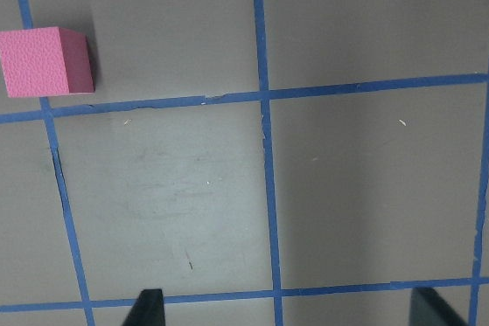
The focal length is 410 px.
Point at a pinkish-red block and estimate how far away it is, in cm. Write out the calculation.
Position in the image: (45, 60)
Endpoints: (41, 28), (47, 95)
Size in the image = √((47 - 41)² + (95 - 28)²) = 67 px
Physical size ≈ 5.9 cm
Depth = focal length × physical size / size in the image = 410 × 5.9 / 67 = 36.1 cm
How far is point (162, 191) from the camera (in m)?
0.462
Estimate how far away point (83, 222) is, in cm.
47.5
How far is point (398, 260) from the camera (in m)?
0.481
